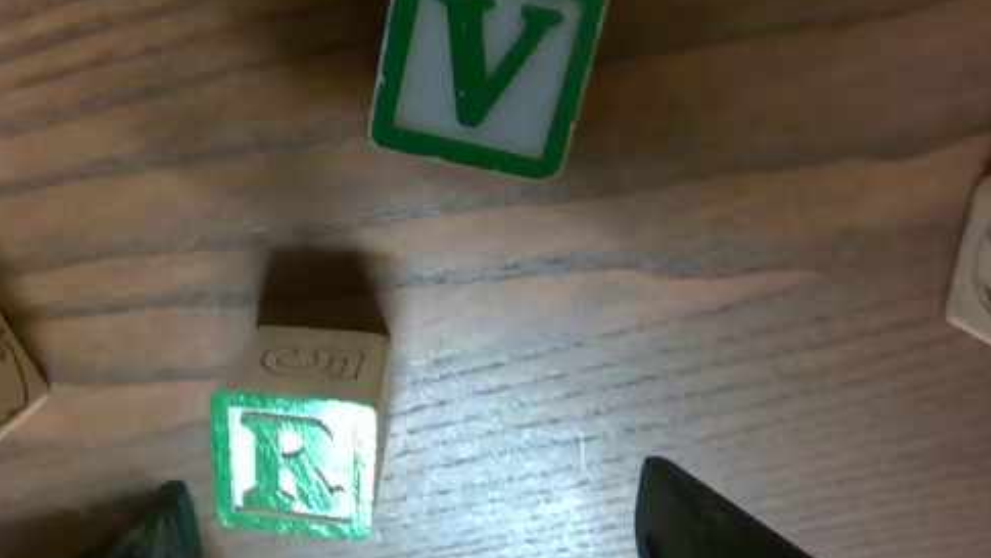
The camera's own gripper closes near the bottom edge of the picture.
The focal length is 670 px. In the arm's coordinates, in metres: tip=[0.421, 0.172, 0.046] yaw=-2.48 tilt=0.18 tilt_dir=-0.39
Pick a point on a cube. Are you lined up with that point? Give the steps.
Cube: at (305, 393)
Going straight down, the gripper lands at: (423, 382)
Error right in the picture ≈ -0.019 m
Error up in the picture ≈ 0.010 m
Picture right, in the arm's axes = (cos(yaw), sin(yaw)) = (cos(-2.48), sin(-2.48)) = (-0.789, -0.614)
Picture up, in the arm's axes = (-sin(yaw), cos(yaw)) = (0.614, -0.789)
Move = error right × picture right + error up × picture up = -0.019 × (-0.789, -0.614) + 0.010 × (0.614, -0.789) = (0.021, 0.004) m
Target = tip + move = (0.421, 0.172) + (0.021, 0.004) = (0.442, 0.176) m
Length of the move = √(0.021² + 0.004²) = 0.021 m
Lined up (within 0.02 m)? 0.021 ≥ 0.02, so no
